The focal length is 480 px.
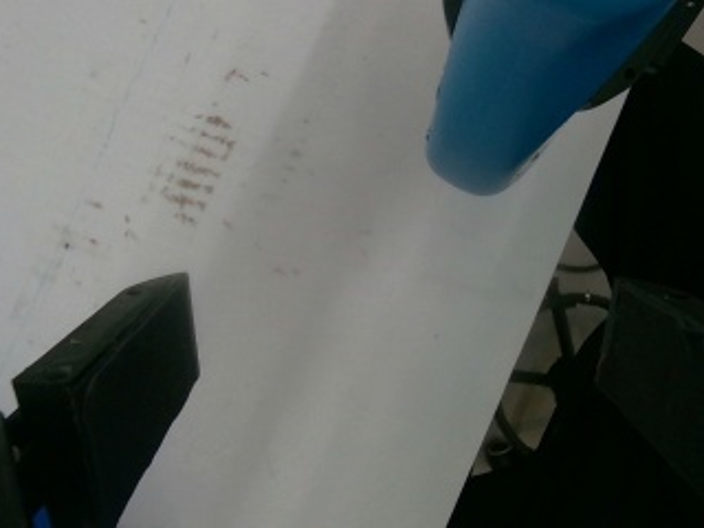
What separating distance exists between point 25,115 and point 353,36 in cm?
22.0

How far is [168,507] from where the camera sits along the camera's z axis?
29.6 cm

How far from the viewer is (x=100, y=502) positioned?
0.213 ft

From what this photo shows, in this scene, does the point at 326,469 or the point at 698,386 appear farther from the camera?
the point at 326,469

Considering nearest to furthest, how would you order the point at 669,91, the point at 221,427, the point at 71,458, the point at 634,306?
the point at 71,458, the point at 634,306, the point at 221,427, the point at 669,91

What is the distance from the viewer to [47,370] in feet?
0.205

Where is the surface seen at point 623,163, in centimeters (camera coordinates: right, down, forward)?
(22.7, -8.4, 39.8)

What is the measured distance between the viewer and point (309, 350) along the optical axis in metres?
0.304

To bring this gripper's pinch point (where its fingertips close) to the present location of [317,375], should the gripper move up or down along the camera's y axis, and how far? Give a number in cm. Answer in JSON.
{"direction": "down", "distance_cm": 6.3}

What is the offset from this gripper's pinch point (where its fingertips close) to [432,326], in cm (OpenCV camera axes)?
(4.3, 3.3, 19.3)

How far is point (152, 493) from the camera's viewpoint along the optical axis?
11.67 inches

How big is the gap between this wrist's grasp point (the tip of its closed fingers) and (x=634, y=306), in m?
0.051

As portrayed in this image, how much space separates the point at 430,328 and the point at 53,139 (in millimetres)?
273

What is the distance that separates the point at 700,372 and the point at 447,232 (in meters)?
0.243

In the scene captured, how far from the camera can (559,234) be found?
31.2cm

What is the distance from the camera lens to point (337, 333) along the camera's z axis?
1.000ft

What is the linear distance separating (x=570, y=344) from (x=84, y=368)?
94.3 centimetres

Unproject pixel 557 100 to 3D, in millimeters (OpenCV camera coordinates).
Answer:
(44, -35, 102)

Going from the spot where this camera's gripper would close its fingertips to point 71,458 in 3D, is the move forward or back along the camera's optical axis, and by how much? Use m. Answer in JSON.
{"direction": "back", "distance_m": 0.051}

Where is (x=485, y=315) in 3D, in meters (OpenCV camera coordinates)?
(0.086, 0.033, 0.308)

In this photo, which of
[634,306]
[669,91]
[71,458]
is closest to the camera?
[71,458]

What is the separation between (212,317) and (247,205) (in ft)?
0.247

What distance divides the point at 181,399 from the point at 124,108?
0.276 meters

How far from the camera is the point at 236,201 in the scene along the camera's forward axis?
0.308 metres

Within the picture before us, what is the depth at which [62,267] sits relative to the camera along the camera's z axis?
30.3cm

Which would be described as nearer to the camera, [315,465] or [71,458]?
[71,458]

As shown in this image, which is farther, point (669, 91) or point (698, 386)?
point (669, 91)
